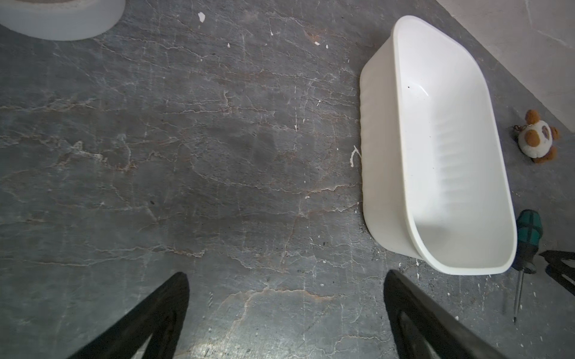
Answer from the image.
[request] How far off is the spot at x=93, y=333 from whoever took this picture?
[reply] 5.0 in
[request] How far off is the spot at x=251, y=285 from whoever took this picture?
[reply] 6.6 in
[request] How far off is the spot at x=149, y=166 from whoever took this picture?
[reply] 6.2 in
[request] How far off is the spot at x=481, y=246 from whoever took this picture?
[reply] 8.7 in
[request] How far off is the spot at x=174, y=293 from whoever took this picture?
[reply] 3.3 in
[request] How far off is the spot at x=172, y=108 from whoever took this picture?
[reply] 6.8 in
